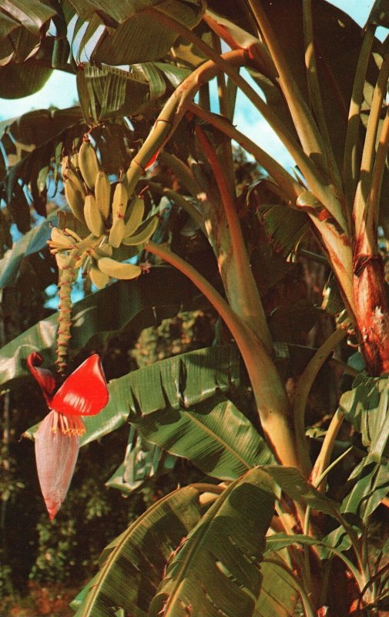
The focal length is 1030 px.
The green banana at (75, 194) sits 2.27 m from the camera.
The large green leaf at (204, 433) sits 2.91 m from the camera.
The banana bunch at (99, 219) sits 2.12 m from the camera.
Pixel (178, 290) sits 3.29 m from the camera.
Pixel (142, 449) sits 3.47 m from the camera.
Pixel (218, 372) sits 2.95 m from the camera.
